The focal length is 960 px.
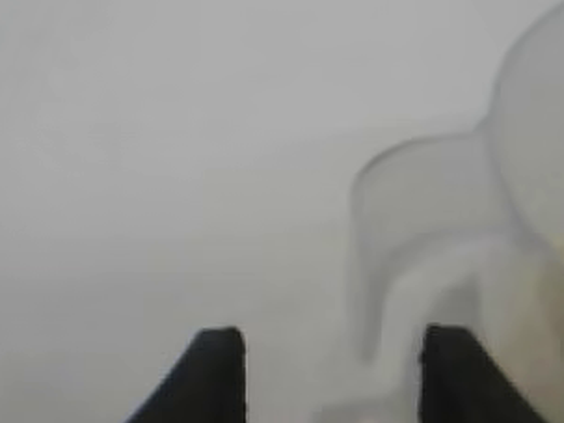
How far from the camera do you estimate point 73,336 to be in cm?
19.6

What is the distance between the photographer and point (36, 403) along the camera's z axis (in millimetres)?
186

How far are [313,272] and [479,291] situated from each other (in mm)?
35

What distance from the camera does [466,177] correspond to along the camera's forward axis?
220 mm

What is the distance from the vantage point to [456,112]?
9.28 inches

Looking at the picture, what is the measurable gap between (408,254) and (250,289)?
35 millimetres

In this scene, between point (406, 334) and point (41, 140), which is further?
point (41, 140)

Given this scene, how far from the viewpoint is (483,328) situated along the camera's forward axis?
192 mm

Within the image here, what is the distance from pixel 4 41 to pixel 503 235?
144mm

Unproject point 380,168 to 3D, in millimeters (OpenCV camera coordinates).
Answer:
(23, -10, 223)

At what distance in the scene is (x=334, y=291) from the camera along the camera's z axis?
0.200 m

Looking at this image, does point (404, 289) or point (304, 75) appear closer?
point (404, 289)

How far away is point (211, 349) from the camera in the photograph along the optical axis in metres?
0.112

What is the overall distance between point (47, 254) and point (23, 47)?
0.246 feet

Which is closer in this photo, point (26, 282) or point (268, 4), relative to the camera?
point (26, 282)

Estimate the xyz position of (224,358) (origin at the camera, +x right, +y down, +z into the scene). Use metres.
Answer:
(-0.006, 0.016, 0.108)

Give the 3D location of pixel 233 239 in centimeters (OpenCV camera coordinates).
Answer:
(-1.0, 0.6, 21.1)

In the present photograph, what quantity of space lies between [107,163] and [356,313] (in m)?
0.073

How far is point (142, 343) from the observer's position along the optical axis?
0.194 m

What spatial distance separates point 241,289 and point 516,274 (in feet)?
0.191

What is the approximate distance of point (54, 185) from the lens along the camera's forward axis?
0.736 ft
